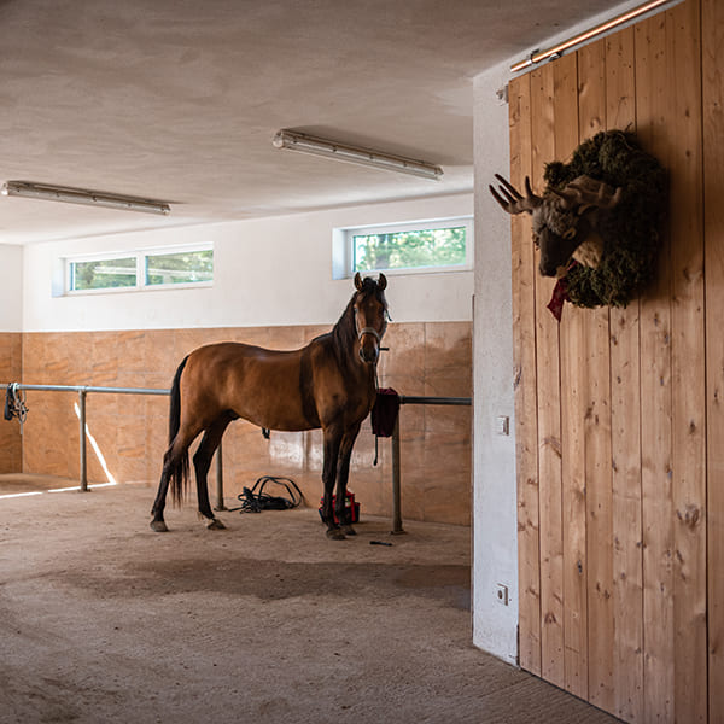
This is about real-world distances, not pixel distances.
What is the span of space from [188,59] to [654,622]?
253 cm

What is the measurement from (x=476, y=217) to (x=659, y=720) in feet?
6.27

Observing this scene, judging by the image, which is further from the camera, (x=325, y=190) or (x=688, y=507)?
(x=325, y=190)

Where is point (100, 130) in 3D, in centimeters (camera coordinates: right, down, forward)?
(-133, -117, 416)

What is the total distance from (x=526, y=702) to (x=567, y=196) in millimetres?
1640

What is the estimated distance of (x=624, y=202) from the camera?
2322mm

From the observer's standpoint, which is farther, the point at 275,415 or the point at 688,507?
the point at 275,415

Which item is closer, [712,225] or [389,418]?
[712,225]

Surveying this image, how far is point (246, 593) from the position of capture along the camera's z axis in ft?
13.2

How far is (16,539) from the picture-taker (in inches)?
205

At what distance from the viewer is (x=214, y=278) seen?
7289 millimetres

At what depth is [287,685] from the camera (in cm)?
287

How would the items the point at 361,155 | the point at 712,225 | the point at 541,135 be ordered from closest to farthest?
the point at 712,225 < the point at 541,135 < the point at 361,155

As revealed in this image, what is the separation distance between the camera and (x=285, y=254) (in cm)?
684

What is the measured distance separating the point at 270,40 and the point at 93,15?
61 cm

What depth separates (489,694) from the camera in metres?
2.78

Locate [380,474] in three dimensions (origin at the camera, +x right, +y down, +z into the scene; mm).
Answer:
(142, 858, 6230)

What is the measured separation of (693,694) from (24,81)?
3261 mm

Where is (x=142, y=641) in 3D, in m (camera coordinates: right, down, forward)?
(-0.89, 1.13, 3.32)

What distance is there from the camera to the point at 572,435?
8.94 feet

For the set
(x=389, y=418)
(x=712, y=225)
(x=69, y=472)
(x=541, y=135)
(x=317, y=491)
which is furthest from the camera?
(x=69, y=472)

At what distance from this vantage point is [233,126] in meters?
4.08

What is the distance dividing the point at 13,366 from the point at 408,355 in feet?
15.9
